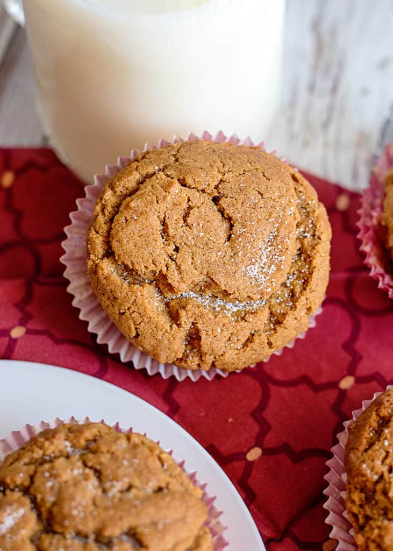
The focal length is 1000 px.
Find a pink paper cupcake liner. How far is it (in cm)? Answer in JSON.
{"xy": [86, 290], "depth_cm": 29.5}
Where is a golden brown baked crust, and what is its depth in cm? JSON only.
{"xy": [208, 254], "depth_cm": 27.2}
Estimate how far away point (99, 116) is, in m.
0.300
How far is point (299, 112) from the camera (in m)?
0.369
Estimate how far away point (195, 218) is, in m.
0.274
